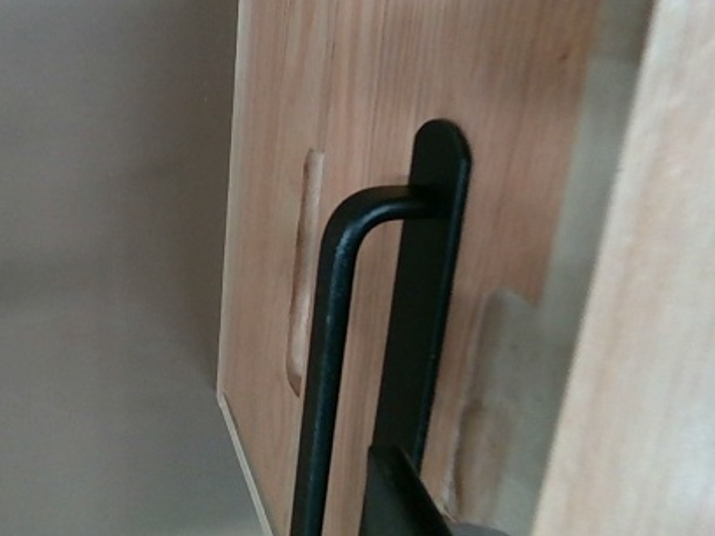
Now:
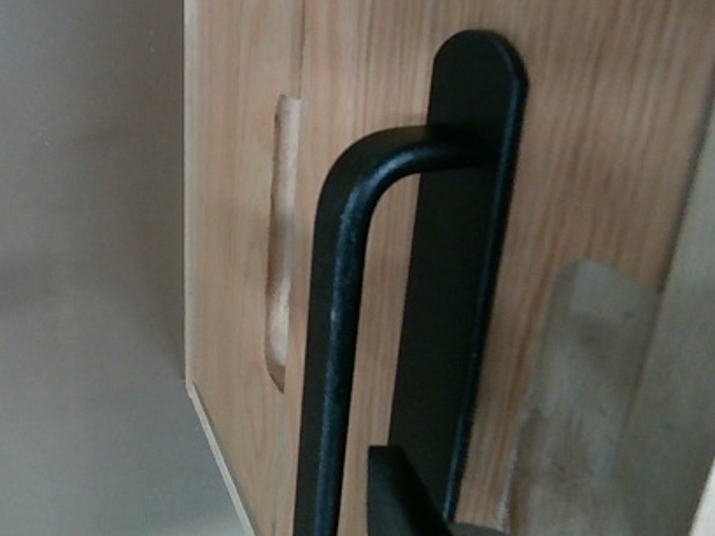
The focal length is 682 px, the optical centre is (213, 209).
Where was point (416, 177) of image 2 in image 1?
[398, 222]
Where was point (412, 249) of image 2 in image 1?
[396, 277]
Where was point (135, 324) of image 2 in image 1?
[176, 337]
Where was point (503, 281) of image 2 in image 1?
[454, 302]
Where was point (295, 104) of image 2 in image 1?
[320, 157]
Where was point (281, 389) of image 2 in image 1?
[297, 395]
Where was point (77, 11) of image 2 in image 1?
[145, 64]
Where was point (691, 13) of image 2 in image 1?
[557, 128]
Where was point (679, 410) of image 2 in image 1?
[546, 389]
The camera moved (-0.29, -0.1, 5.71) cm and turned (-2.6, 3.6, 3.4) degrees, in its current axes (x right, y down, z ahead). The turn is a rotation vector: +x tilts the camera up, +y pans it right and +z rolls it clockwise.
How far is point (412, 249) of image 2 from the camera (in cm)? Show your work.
Same point in image 1: (396, 277)
Lens distortion: small
Without the rotation = (396, 277) rotated by (2.6, -3.6, -3.4) degrees = (353, 236)
Disparity in x = 353 - 412 = -59 px
Pixels from centre = 353 - 213 = 140 px
Depth = (focal length · move right - pixels from centre · move ahead) / disparity = (682 · (-0.29) - 140 · 5.71) / (-59) = (-197.78 - 799.4) / (-59) = -997.18 / (-59) = 16.9 cm
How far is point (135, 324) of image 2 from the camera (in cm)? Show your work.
Same point in image 1: (176, 337)
Lens distortion: small
Without the rotation = (176, 337) rotated by (2.6, -3.6, -3.4) degrees = (140, 309)
Disparity in y = 309 - 324 = -15 px
Pixels from centre = 309 - 209 = 100 px
Depth = (focal length · move down - pixels from centre · move ahead) / disparity = (682 · (-0.1) - 100 · 5.71) / (-15) = (-68.2 - 571) / (-15) = -639.2 / (-15) = 42.6 cm
